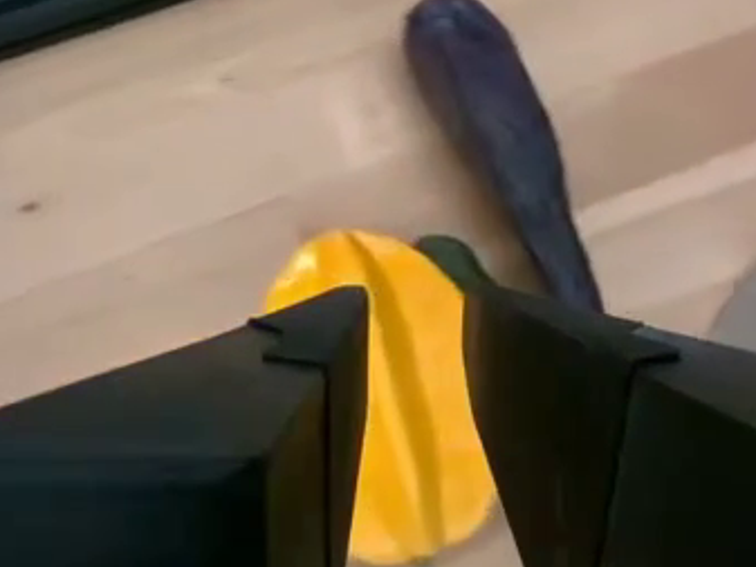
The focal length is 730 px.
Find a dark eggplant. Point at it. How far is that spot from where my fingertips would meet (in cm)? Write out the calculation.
Where the fingertips would meet: at (412, 329), depth ≈ 11.0 cm
Dark eggplant: at (494, 131), depth ≈ 25.1 cm
Forward = object depth - fingertip depth = 25.1 - 11.0 = 14.1 cm
Right of the fingertips ≈ 4.1 cm
Down from the fingertips ≈ -4.4 cm
Straight-line distance = √(forward² + right² + down²) = √(14.1² + 4.1² + (-4.4)²) = 15.3 cm
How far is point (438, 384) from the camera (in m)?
0.22
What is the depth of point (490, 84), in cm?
25.6
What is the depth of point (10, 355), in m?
0.25
